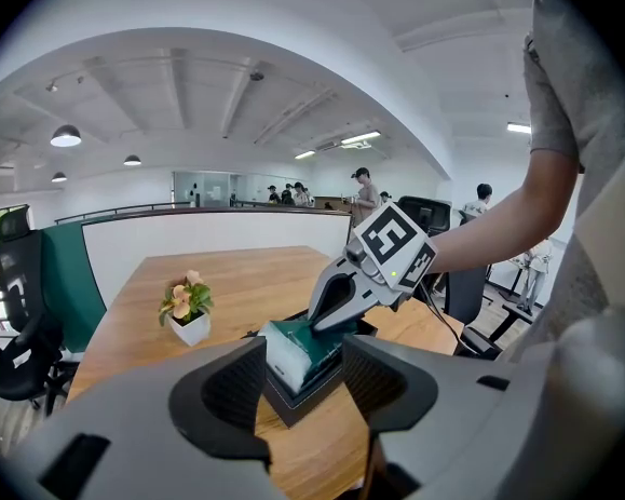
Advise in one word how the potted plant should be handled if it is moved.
Gently

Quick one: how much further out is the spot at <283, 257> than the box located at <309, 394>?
0.72 m

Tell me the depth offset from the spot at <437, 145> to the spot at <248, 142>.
2.55 m

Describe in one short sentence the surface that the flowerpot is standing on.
It is standing on a light brown wooden table.

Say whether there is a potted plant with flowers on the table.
Yes, there is.

